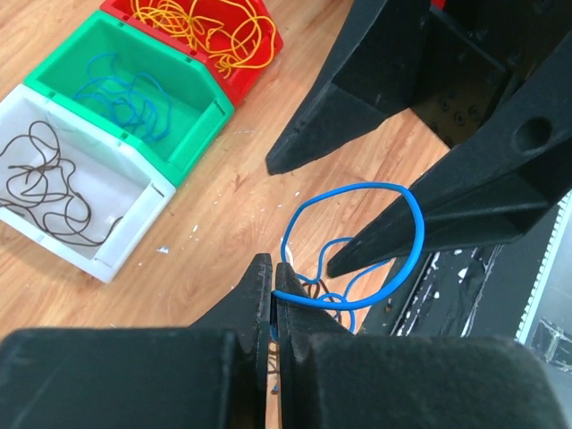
Question: Say whether point (x=210, y=304) is located less than 40 in from the camera that shot this. (yes/no)
Answer: yes

Question: Say whether point (x=389, y=63) is located less than 10 in from the camera that shot this. (yes/no)
Answer: yes

Question: Say whether point (x=258, y=96) is located less than 40 in from the camera that shot this. (yes/no)
Answer: yes

Question: Say whether point (x=450, y=300) is located less than 9 in from the camera that shot this. (yes/no)
Answer: no

Question: Say whether point (x=265, y=309) is located less than 2 in from the camera that shot this. (yes/no)
Answer: no

Question: Say whether point (x=452, y=207) is located less than 2 in from the camera that shot this. (yes/no)
Answer: no

Question: In this picture, how far from the camera is point (x=29, y=143)? Use inches.
Answer: The depth is 15.8 in.

Question: Distance of point (x=210, y=304) relative to point (x=265, y=309)? Use inches.
Answer: Around 13.0 in.

